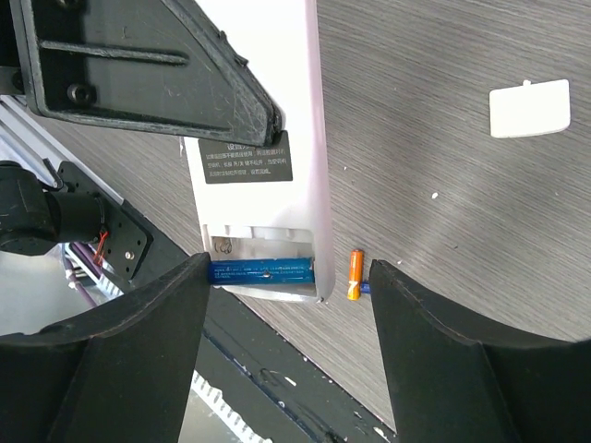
Checking: how far is the table at (443, 212) from my camera right now? Roughly is fine. Reply in plain English.
=> Relative to the camera, the table at (443, 212) sits at a depth of 29 cm.
Quick check: how far is the remote at (276, 198) from the cover at (528, 107)? Roughly is fine. Reply in plain English.
=> The distance of the remote at (276, 198) from the cover at (528, 107) is about 23 cm.
quick q: the cover at (528, 107) farther from cam than the remote at (276, 198)?
=> Yes
Roughly how much farther back than the spot at pixel (80, 391) is the spot at pixel (177, 417)? Roughly is fine. Reply in plain English.
=> With the spot at pixel (80, 391) set to zero depth, the spot at pixel (177, 417) sits at 5 cm.
If I'm looking through this camera, how far away is the spot at pixel (449, 246)? Roughly is fine. Reply in plain English.
=> From the lens, the spot at pixel (449, 246) is about 29 cm away.
What's the depth of the spot at pixel (571, 266) in this frame? Roughly is fine. Reply in plain English.
=> The range from the camera to the spot at pixel (571, 266) is 25 cm.
For this photo, is the spot at pixel (420, 412) or the spot at pixel (503, 20) closer to the camera? Reply in plain English.
=> Of the spot at pixel (420, 412) and the spot at pixel (503, 20), the shallower in depth is the spot at pixel (420, 412).
